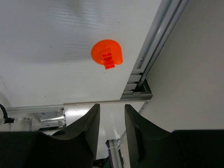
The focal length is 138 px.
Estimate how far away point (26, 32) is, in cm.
16.3
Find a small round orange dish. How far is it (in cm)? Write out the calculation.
Location: (98, 52)
Endpoints: (91, 56), (121, 52)
Apparent span = √((121 - 91)² + (56 - 52)²) = 30 px
Actual span ≈ 4.6 cm
Depth = focal length × actual span / apparent span = 138 × 4.6 / 30 = 21.2 cm
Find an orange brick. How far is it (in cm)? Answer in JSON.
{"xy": [108, 59], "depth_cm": 20.8}
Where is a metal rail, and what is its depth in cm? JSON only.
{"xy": [154, 45], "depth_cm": 24.1}
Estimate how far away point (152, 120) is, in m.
0.340
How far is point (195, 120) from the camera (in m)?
0.218
